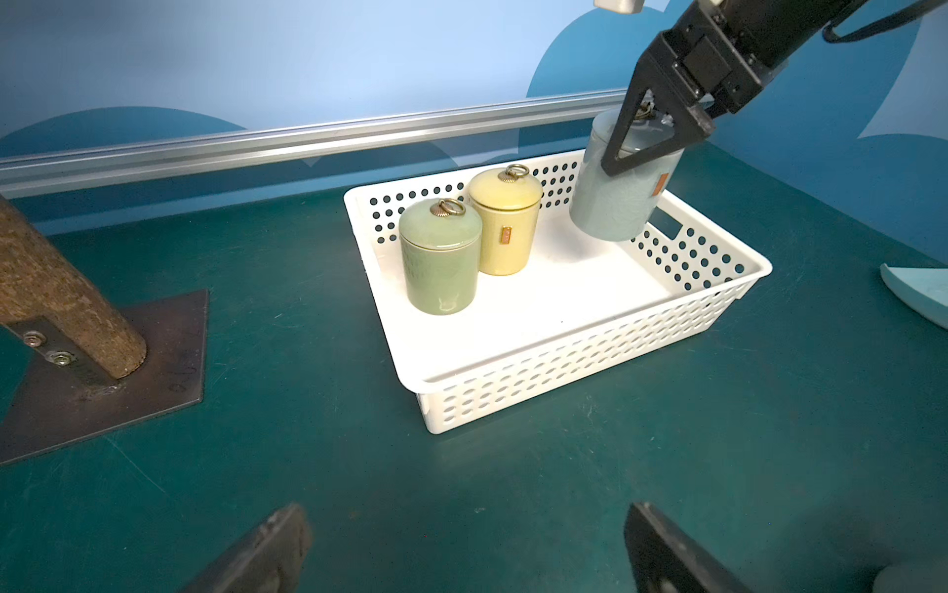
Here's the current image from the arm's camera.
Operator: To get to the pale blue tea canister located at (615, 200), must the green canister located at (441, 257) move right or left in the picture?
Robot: right
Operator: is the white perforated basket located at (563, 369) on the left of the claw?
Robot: No
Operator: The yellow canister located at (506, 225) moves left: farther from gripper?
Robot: No
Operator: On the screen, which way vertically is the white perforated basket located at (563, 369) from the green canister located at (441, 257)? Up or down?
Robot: down
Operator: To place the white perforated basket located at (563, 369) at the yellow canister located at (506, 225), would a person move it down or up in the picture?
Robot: up
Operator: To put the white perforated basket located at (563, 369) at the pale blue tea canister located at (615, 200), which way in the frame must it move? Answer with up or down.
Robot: up
